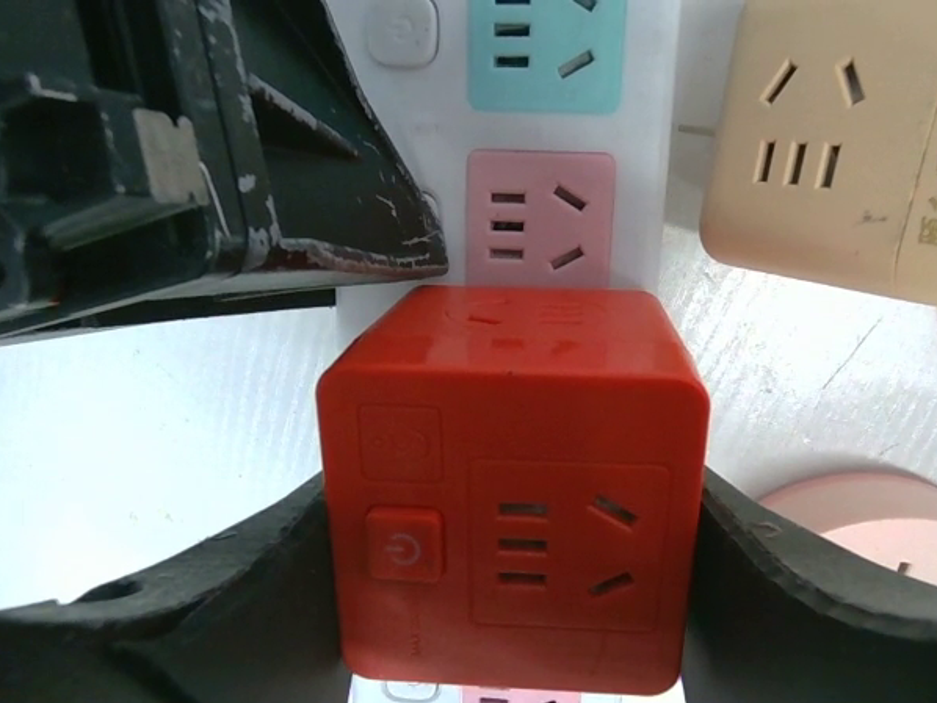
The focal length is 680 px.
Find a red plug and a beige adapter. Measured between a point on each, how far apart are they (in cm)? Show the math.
Red plug: pixel (514, 406), depth ≈ 9.8 cm
Beige adapter: pixel (920, 121), depth ≈ 10.9 cm
Difference across the image ≈ 8.0 cm
Depth difference = 10.9 - 9.8 = 1.1 cm
Straight-line distance = √(difference across the image² + depth difference²) = √(8.0² + 1.1²) = 8.1 cm
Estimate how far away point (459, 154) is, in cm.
15.2
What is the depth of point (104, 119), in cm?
6.2
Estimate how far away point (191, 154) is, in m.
0.071
